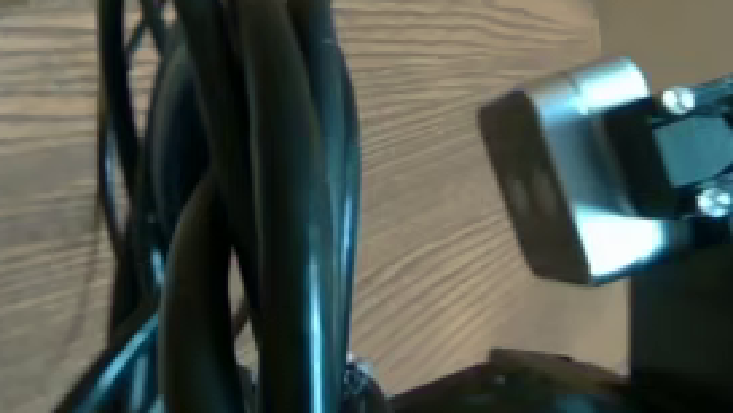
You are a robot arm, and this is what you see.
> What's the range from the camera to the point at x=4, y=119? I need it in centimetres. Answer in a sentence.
Relative to the camera, the point at x=4, y=119 sits at a depth of 32.4 centimetres.
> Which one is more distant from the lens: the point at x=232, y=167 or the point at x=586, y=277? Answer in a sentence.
From the camera's viewpoint, the farther of the point at x=232, y=167 and the point at x=586, y=277 is the point at x=586, y=277.
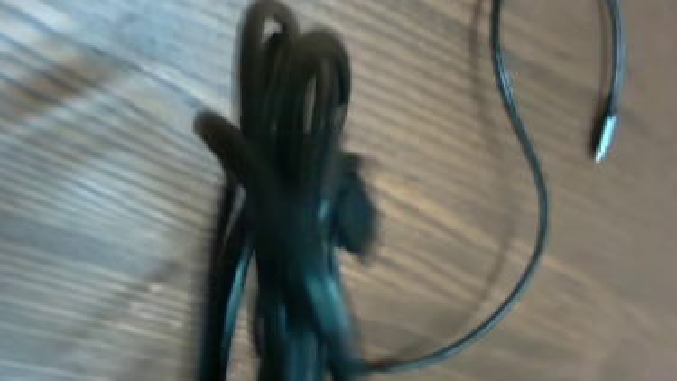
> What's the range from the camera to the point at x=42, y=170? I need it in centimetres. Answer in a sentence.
Relative to the camera, the point at x=42, y=170 sits at a depth of 20.7 centimetres.
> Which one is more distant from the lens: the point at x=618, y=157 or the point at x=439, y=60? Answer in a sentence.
From the camera's viewpoint, the farther of the point at x=618, y=157 and the point at x=439, y=60 is the point at x=618, y=157.
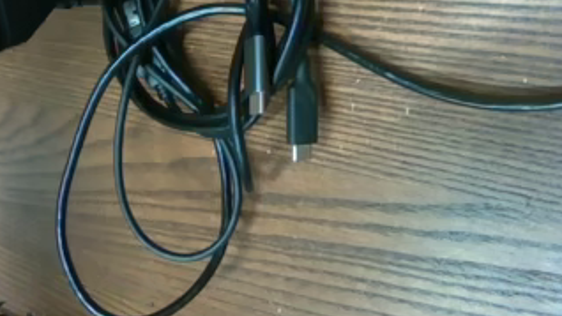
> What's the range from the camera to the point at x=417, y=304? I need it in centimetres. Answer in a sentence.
Relative to the camera, the point at x=417, y=304 sits at a depth of 24.0 centimetres.
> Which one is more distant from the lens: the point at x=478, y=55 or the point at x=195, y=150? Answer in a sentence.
From the camera's viewpoint, the farther of the point at x=478, y=55 and the point at x=195, y=150 is the point at x=195, y=150.
